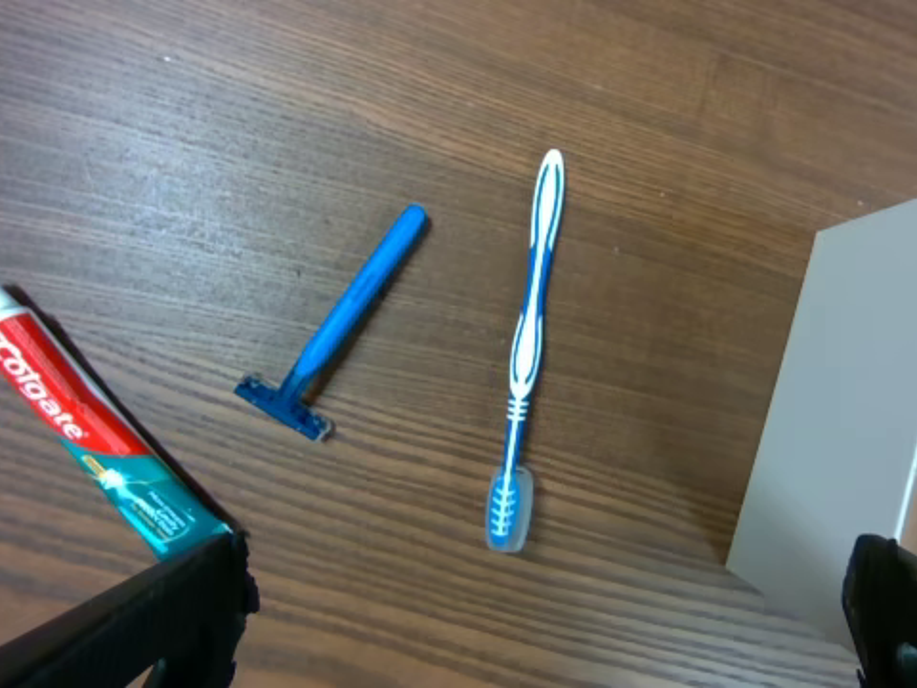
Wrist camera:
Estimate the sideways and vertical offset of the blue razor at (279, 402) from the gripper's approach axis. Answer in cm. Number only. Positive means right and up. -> -11.5, -6.5
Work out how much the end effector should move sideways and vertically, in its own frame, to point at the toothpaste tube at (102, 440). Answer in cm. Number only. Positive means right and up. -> -17.9, -7.0
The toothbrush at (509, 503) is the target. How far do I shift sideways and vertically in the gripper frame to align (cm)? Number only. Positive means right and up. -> -1.8, -11.0
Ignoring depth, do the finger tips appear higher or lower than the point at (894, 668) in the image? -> higher
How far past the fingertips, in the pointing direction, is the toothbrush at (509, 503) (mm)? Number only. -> 143
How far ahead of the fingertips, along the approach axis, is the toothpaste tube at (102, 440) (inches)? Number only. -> 5.2
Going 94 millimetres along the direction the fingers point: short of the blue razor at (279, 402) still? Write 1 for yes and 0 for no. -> 1
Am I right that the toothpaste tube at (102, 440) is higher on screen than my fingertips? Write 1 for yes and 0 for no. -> 1
